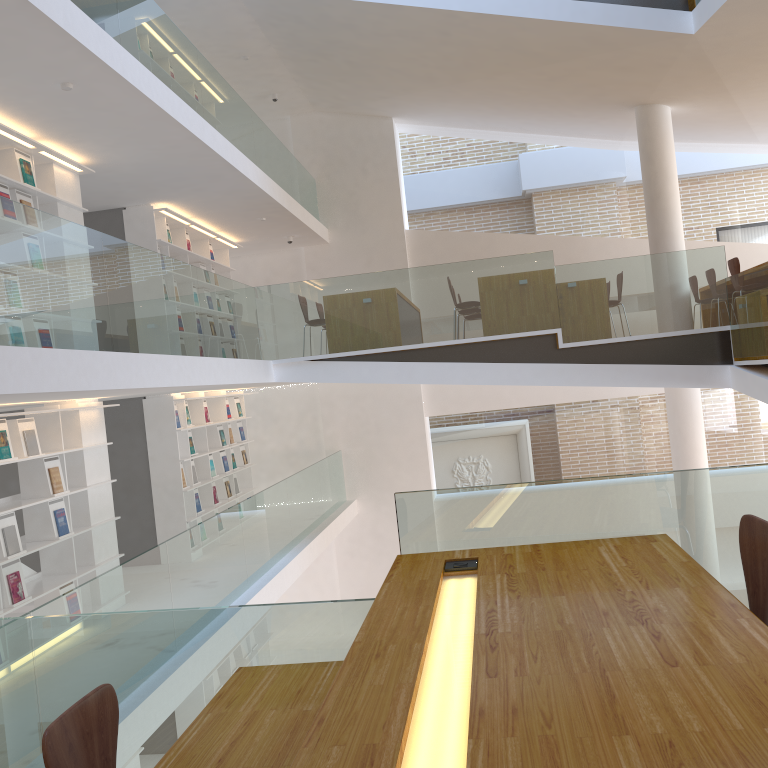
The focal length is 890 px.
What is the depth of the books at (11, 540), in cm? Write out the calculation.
Edges: (8, 525), (14, 554)
True size ≈ 20.3 cm
Size in pixels = √((14 - 8)² + (554 - 525)²) = 30 px
Depth = focal length × true size / size in pixels = 890 × 20.3 / 30 = 602.2 cm
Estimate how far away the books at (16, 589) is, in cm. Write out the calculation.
Edges: (12, 572), (18, 602)
True size ≈ 21.4 cm
Size in pixels = √((18 - 12)² + (602 - 572)²) = 31 px
Depth = focal length × true size / size in pixels = 890 × 21.4 / 31 = 614.4 cm
